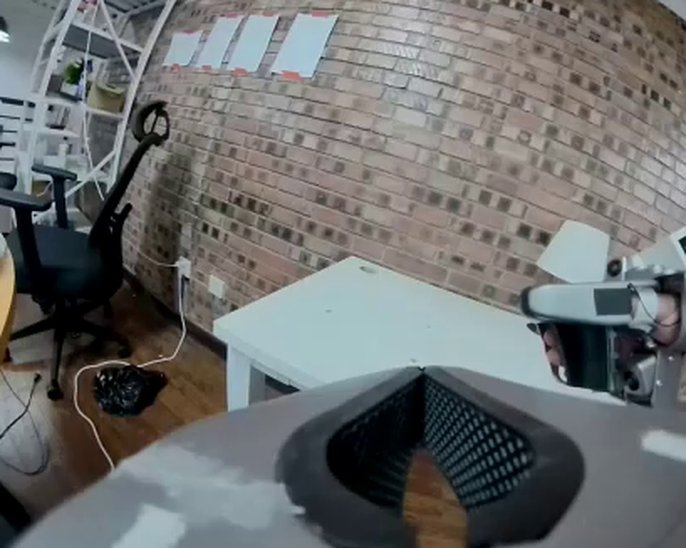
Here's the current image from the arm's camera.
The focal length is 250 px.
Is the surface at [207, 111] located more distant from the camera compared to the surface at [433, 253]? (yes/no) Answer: yes
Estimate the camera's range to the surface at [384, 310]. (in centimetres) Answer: 60.4 centimeters
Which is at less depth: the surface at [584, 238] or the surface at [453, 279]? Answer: the surface at [584, 238]
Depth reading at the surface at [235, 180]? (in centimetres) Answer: 108.4 centimeters
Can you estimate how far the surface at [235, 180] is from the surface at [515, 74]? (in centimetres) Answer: 118.6 centimeters
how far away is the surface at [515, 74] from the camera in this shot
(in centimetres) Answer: 54.6 centimeters
